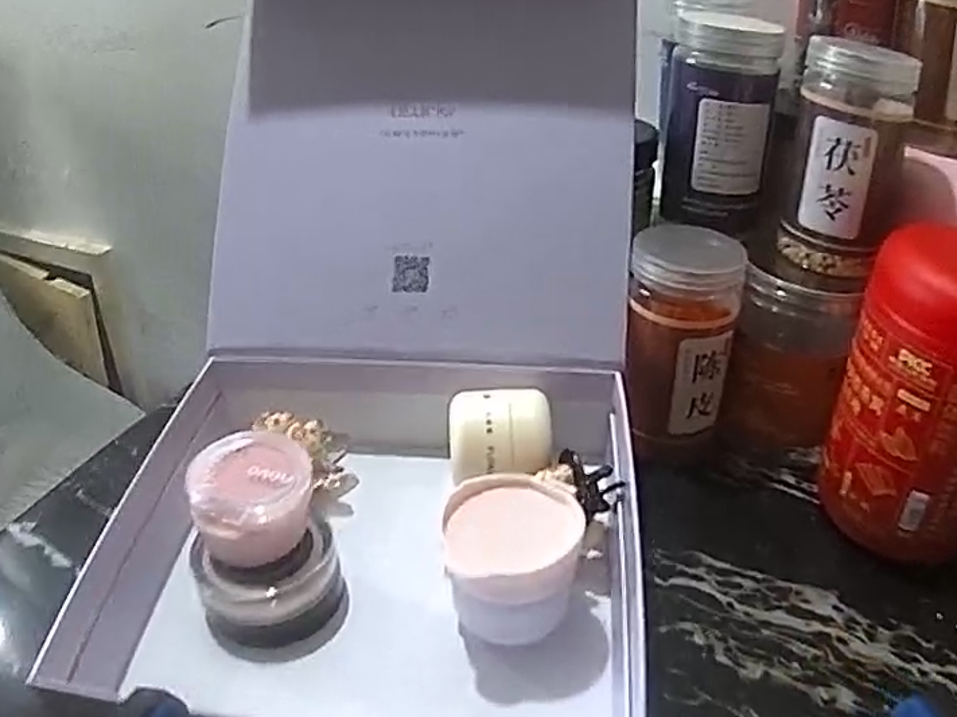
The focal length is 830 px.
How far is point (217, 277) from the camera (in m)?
0.42
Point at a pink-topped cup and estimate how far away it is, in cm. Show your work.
Pixel: (517, 538)
Opposite edges: (495, 646), (523, 473)
Size in pixels = √((523 − 495)² + (646 − 473)²) = 175 px
Physical size ≈ 7.4 cm
Distance from the camera = focal length × physical size / size in pixels = 830 × 7.4 / 175 = 35.1 cm
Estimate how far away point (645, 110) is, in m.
0.49
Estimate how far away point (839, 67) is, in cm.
35.1
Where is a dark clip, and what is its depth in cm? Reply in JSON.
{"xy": [591, 484], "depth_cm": 36.9}
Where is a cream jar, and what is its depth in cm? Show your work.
Pixel: (501, 431)
Opposite edges: (449, 438), (552, 430)
Size in pixels = √((552 − 449)² + (438 − 430)²) = 103 px
Physical size ≈ 4.9 cm
Distance from the camera = focal length × physical size / size in pixels = 830 × 4.9 / 103 = 39.5 cm
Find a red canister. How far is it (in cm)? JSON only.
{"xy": [938, 384], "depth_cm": 33.1}
